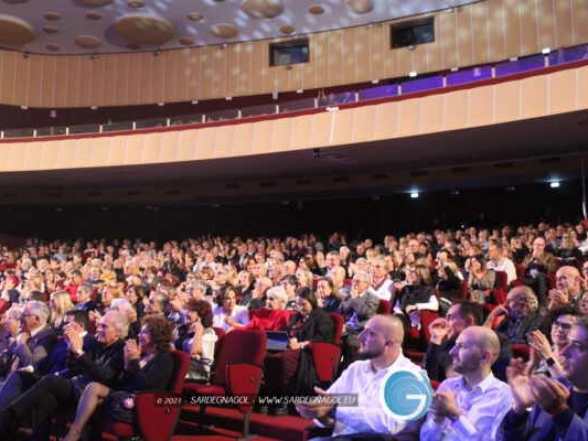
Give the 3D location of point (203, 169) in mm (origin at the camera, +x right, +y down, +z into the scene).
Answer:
(-1539, -872, 9360)

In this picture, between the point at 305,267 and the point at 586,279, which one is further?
the point at 305,267

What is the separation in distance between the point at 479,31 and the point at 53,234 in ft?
31.9

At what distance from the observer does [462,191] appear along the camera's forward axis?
9.86 metres

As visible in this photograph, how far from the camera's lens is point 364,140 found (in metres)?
7.14

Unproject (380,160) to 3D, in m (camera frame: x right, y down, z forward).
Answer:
(1.36, -0.95, 8.73)

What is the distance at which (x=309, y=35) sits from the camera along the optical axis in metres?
10.7

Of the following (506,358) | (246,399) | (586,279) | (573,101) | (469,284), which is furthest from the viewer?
(573,101)

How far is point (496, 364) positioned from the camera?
2162 mm

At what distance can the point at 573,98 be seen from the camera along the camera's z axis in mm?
5856

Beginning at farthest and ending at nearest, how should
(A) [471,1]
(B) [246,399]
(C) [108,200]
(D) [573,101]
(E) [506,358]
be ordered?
(C) [108,200] > (A) [471,1] > (D) [573,101] > (B) [246,399] > (E) [506,358]

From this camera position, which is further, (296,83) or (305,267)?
(296,83)

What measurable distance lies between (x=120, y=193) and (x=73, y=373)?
30.6 ft

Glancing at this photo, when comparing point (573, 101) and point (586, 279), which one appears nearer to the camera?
point (586, 279)

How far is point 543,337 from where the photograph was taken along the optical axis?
5.56 feet

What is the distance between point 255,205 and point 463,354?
31.9ft

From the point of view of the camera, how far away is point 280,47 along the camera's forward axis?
10911 mm

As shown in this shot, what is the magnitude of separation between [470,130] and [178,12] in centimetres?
590

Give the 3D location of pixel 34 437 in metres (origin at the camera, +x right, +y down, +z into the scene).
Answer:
(-1.25, 1.04, 2.63)

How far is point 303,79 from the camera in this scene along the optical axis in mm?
10710

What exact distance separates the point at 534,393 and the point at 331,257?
393cm

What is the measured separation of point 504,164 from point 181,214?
6.58 m

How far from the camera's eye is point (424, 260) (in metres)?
3.92
